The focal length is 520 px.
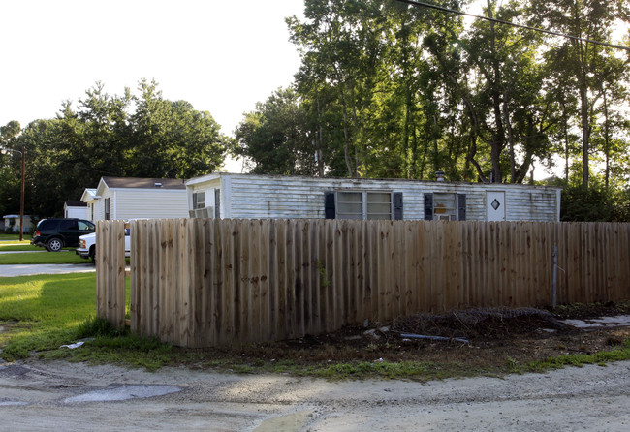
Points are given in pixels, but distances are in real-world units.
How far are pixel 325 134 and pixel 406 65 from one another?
10.5m

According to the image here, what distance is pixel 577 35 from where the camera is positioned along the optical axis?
942 inches

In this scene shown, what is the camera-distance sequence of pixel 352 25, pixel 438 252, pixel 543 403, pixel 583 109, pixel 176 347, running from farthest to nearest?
pixel 352 25 > pixel 583 109 > pixel 438 252 > pixel 176 347 > pixel 543 403

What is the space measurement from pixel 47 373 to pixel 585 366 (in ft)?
20.2

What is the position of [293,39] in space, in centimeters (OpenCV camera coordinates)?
(-140, -1137, 3312)

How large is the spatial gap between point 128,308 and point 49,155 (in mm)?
45730

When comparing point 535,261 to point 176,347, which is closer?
point 176,347

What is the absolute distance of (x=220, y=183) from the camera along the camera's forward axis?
45.7ft

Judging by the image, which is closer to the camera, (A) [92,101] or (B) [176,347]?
(B) [176,347]

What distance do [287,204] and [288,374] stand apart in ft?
30.1

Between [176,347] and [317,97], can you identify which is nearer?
[176,347]

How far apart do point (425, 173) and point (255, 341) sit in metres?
27.9

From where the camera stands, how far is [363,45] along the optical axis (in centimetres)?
3159

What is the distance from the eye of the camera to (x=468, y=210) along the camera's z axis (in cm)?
1639

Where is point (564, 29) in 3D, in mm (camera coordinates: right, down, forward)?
(11744, -8779, 24250)

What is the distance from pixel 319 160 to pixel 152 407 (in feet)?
124

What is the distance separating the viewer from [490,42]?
26.1 m

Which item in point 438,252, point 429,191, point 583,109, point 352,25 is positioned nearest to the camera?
point 438,252

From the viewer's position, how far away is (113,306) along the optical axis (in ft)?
24.9

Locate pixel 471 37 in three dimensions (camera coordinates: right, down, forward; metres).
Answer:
(8.06, -9.21, 26.55)

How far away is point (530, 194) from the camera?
17.5m

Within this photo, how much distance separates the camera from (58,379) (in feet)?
18.4

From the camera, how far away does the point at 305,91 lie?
112 feet
